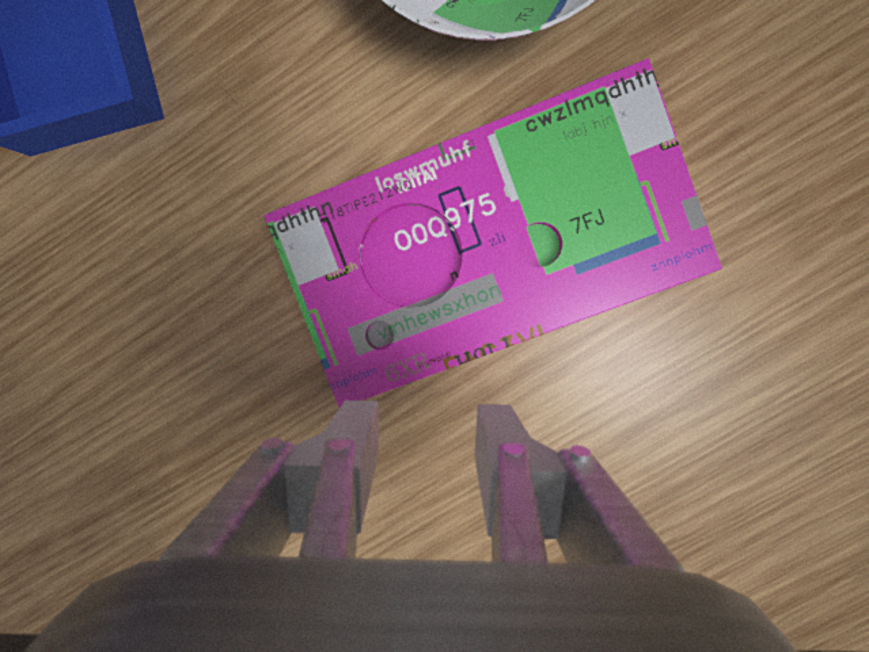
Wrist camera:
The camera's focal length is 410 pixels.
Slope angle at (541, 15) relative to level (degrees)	45°
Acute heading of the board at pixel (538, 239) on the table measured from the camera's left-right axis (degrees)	21°
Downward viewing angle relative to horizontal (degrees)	85°
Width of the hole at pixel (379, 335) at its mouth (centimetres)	1.3 centimeters
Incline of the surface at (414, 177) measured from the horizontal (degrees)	0°
